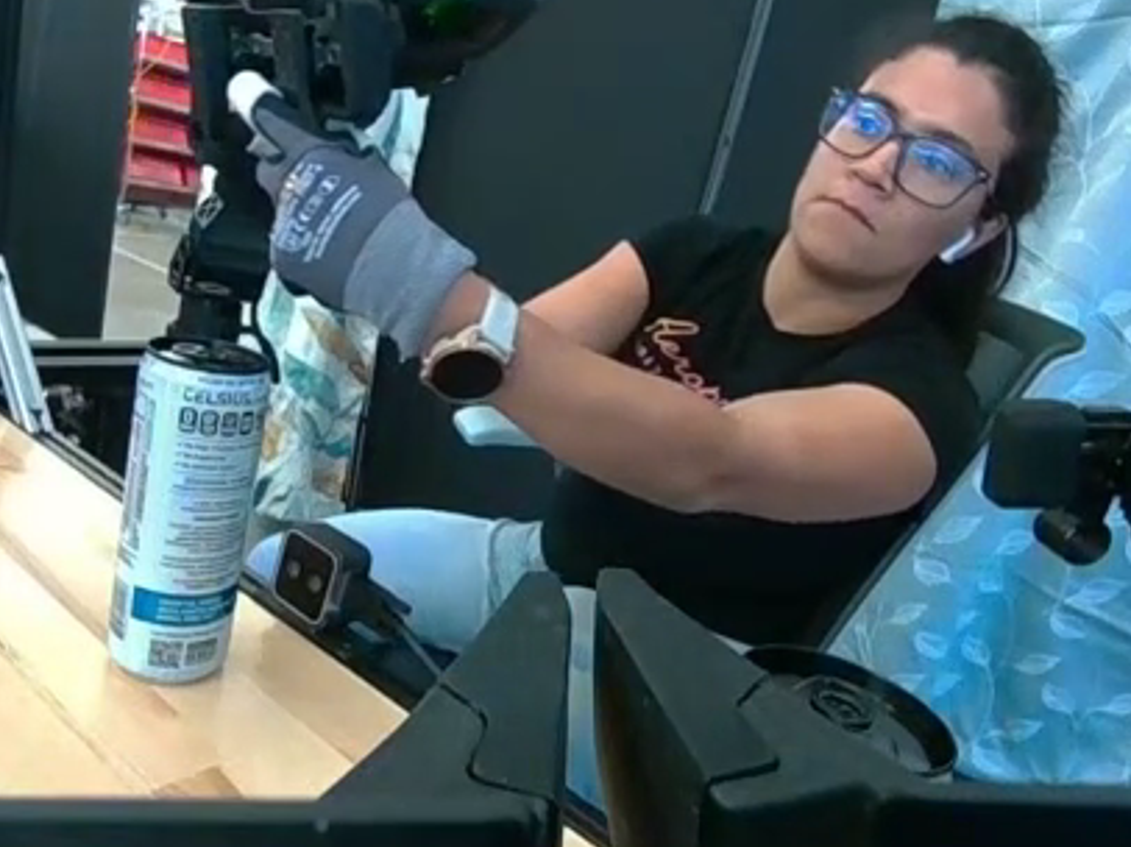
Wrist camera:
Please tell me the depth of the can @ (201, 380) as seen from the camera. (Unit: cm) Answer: About 39.2 centimeters.
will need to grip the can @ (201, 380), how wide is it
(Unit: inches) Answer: About 2.2 inches.
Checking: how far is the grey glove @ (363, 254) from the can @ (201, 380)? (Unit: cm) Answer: About 9.0 centimeters.
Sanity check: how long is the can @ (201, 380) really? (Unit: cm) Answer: About 16.1 centimeters.
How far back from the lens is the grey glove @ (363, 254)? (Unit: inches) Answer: About 15.9 inches.
